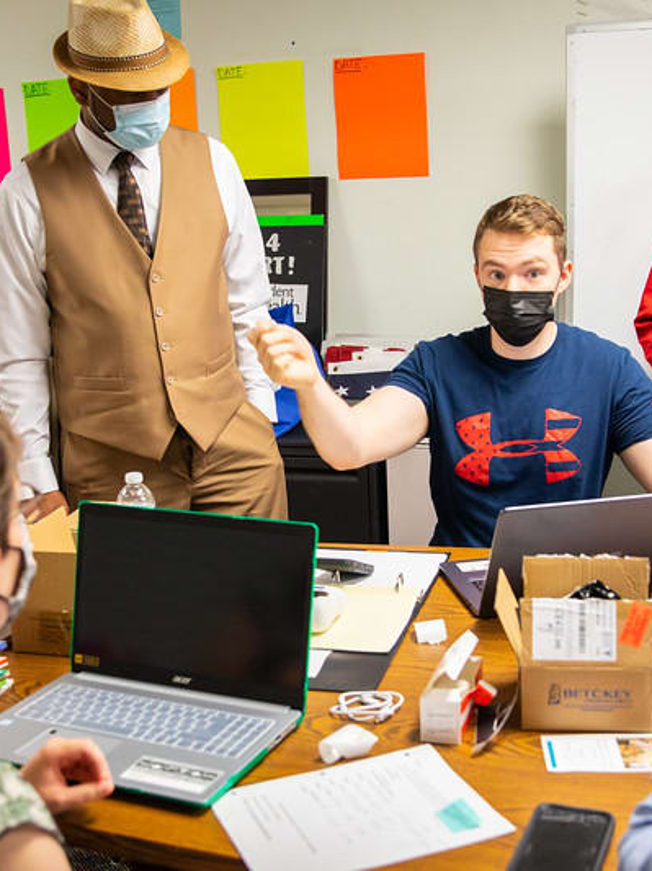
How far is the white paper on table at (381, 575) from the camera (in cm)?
171.5
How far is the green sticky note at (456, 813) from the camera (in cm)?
100.4
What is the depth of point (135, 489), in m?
1.843
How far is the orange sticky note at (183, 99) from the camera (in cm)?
322.3
